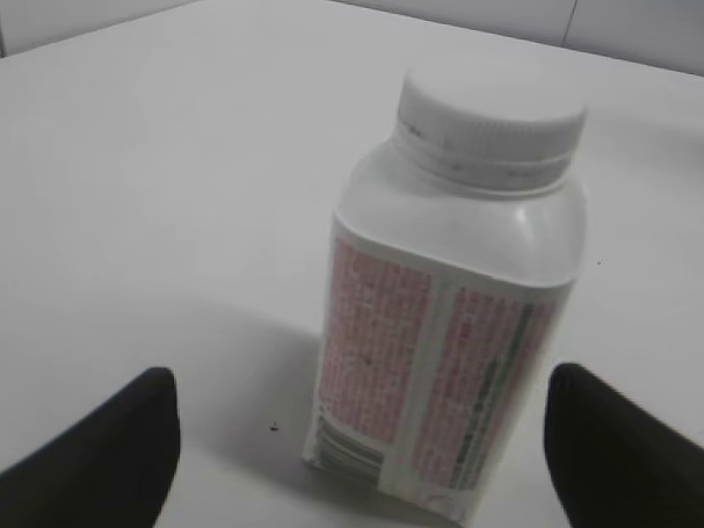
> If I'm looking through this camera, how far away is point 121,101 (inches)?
14.6in
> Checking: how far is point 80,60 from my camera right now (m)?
0.416m
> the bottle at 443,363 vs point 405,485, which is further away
point 405,485
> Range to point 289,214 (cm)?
29.0cm
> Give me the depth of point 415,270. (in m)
0.114m
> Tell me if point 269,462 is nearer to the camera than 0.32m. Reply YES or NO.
YES
